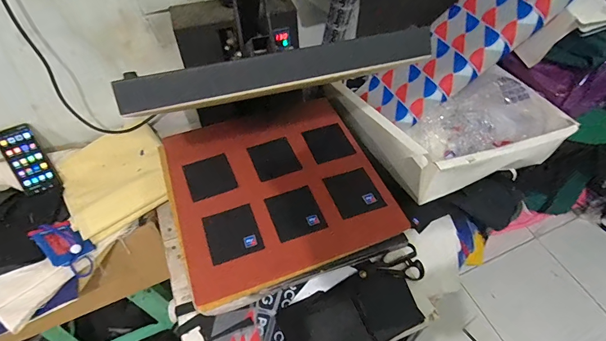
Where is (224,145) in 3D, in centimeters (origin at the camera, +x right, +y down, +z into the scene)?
(-16.5, -5.2, 74.6)

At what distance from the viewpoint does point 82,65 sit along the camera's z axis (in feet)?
2.496

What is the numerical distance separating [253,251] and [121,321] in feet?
2.577

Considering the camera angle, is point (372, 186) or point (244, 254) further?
point (372, 186)

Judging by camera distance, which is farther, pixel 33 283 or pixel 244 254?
pixel 33 283

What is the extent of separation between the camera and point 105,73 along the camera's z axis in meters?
0.789

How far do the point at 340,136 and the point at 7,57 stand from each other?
28.18 inches

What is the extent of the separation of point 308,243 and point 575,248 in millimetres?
1366

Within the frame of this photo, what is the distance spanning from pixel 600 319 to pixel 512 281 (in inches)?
12.10

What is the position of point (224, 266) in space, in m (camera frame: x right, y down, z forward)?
(-0.129, 0.158, 0.588)

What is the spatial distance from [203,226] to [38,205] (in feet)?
1.594

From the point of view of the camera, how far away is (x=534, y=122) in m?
0.862

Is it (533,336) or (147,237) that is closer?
(147,237)

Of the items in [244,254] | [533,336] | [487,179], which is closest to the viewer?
[244,254]

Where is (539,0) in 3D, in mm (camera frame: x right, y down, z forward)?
(495, -355, 747)

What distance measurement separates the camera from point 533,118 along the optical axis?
34.15 inches

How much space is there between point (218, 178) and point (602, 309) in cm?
145.6

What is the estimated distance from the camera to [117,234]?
757 mm

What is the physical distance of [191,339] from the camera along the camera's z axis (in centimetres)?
64.7

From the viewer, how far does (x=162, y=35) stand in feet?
2.607

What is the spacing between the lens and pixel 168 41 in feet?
2.635

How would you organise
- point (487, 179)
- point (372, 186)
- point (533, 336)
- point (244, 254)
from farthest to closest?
point (533, 336), point (487, 179), point (372, 186), point (244, 254)

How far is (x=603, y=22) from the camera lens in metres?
0.762
